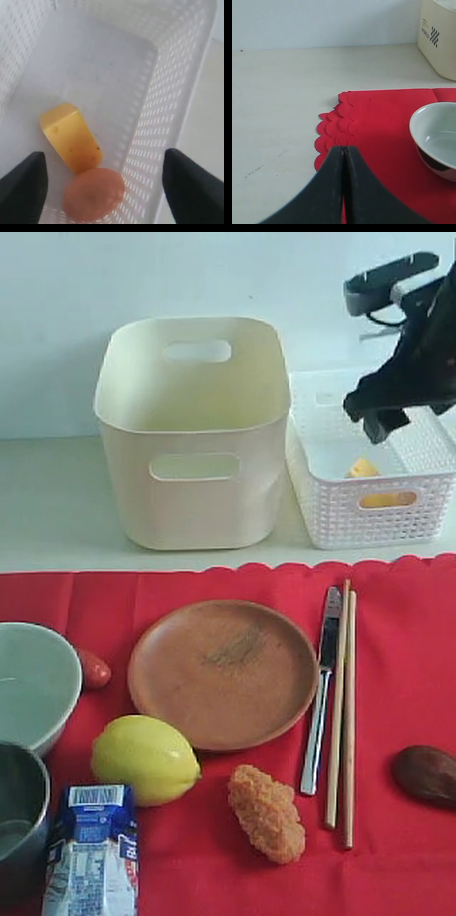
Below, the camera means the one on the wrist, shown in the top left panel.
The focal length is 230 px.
Prompt: Who's farther from the camera here, the surface at (125, 44) or the brown egg at (93, 194)?
Response: surface at (125, 44)

Prompt: Who's farther from the camera here, the surface at (94, 58) or the cheese wedge at (70, 137)?
Response: surface at (94, 58)

Prompt: Who's farther from the camera here, the surface at (0, 61) or the surface at (138, 64)?
Response: surface at (138, 64)

Prompt: Who's farther from the camera here, the surface at (0, 34) or the surface at (132, 148)?
Response: surface at (132, 148)

Prompt: Looking at this photo, what's the depth of the surface at (131, 34) (inches)? Just the number.
Response: 10

Prompt: The brown egg at (93, 194) from the cheese wedge at (70, 137), distance (inches)? Just the number.
Response: 2

